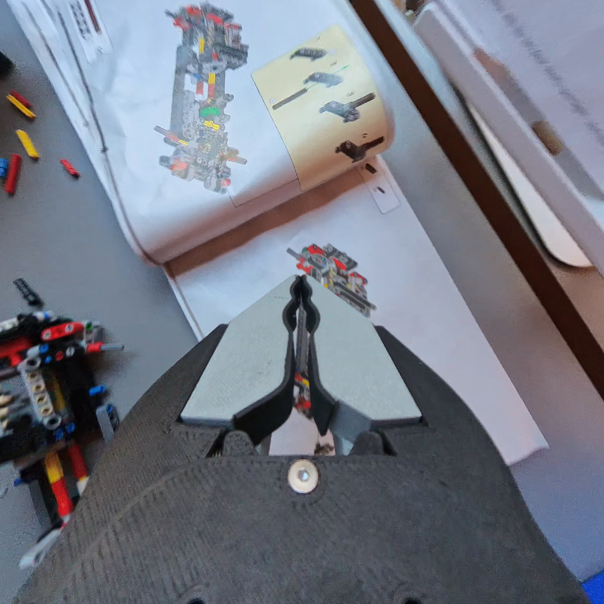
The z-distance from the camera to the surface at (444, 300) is 19 cm.
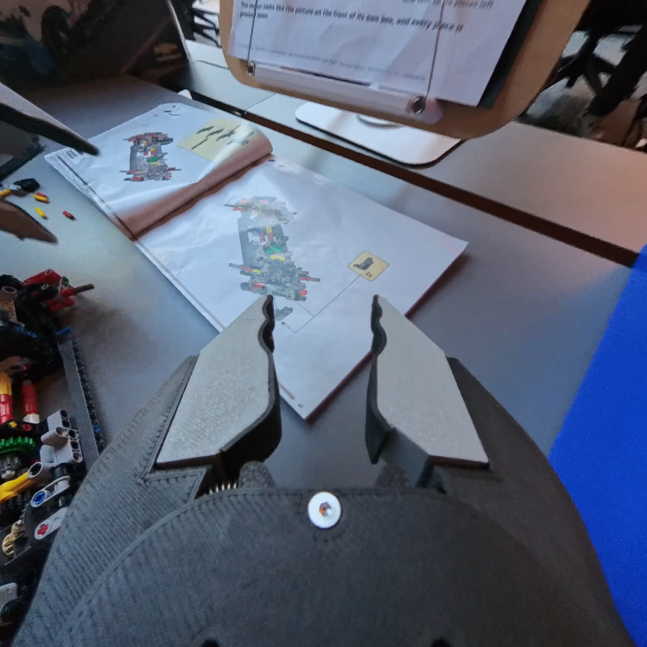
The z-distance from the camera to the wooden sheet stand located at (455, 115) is 22 cm.
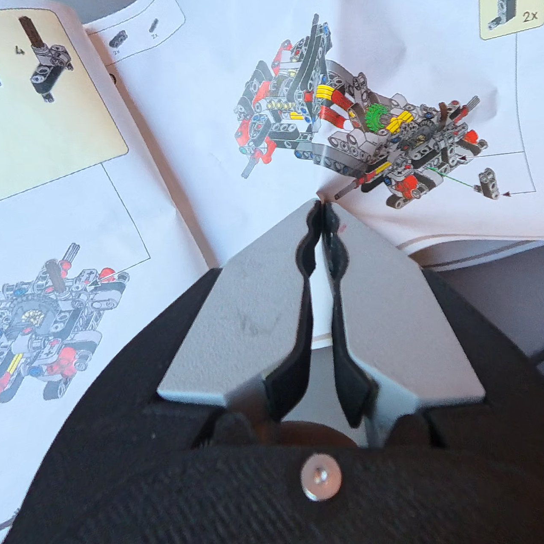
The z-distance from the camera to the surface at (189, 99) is 16 cm.
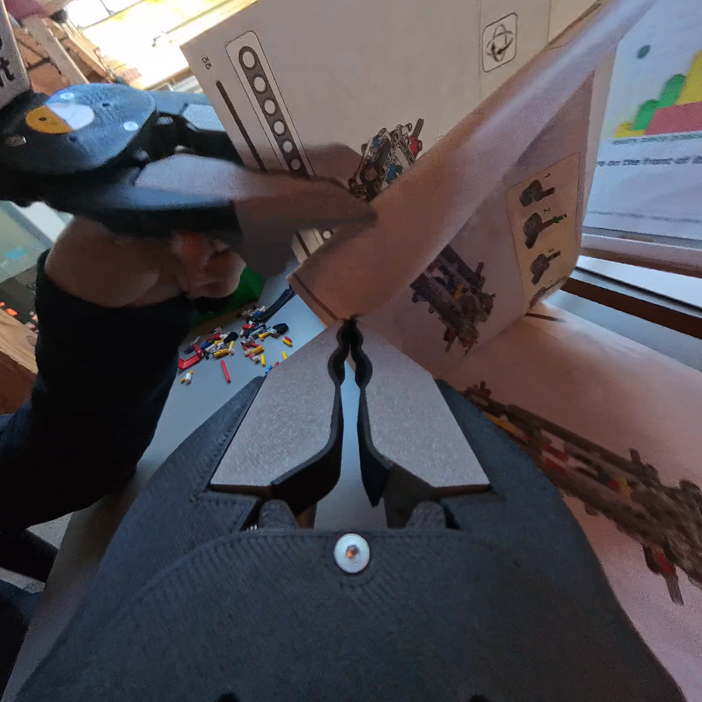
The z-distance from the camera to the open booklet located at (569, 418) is 20 cm.
